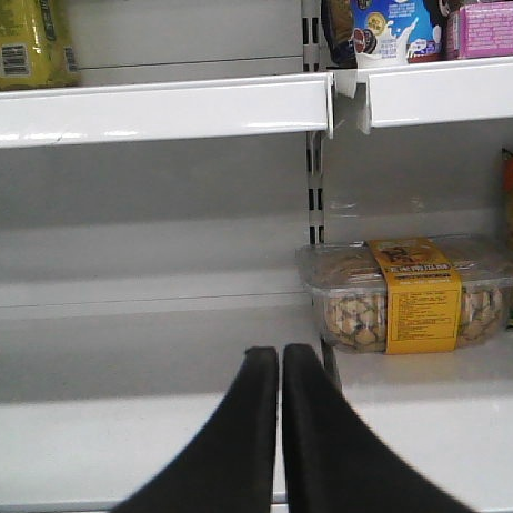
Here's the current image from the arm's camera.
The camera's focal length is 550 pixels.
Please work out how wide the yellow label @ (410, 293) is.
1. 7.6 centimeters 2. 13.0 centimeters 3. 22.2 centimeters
1
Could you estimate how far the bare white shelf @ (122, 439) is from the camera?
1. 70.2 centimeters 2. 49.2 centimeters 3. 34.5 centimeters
2
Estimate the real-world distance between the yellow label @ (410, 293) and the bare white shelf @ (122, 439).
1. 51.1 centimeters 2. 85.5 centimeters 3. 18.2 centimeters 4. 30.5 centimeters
4
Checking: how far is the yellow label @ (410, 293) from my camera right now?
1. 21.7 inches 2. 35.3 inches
1
